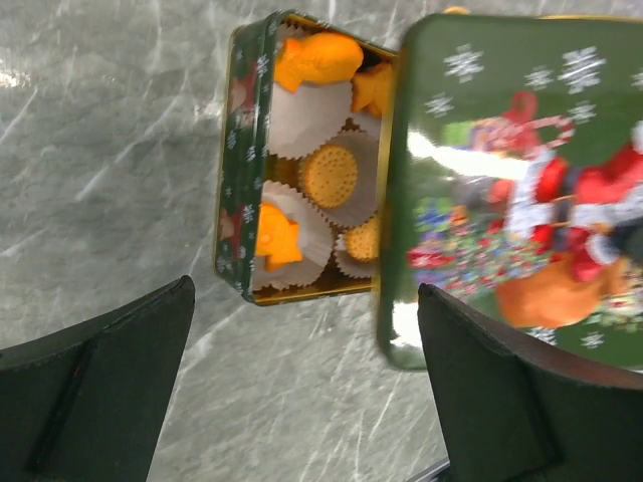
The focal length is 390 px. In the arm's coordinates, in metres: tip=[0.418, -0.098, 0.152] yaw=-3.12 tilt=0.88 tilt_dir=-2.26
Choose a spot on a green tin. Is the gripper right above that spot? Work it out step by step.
Green tin: pixel (498, 216)
Going straight down, the gripper lands at: (181, 227)
Error right in the picture ≈ 0.095 m
Error up in the picture ≈ 0.021 m
Picture right, in the arm's axes = (cos(yaw), sin(yaw)) = (cos(-3.12), sin(-3.12)) = (-1.000, -0.022)
Picture up, in the arm's axes = (-sin(yaw), cos(yaw)) = (0.022, -1.000)
Move = error right * picture right + error up * picture up = 0.095 * (-1.000, -0.022) + 0.021 * (0.022, -1.000) = (-0.095, -0.023) m
Goal = tip + move = (0.418, -0.098) + (-0.095, -0.023) = (0.323, -0.121) m
Length of the move = sqrt((-0.095)^2 + (-0.023)^2) = 0.098 m
Lined up (within 0.02 m)? 0.098 >= 0.02, so no
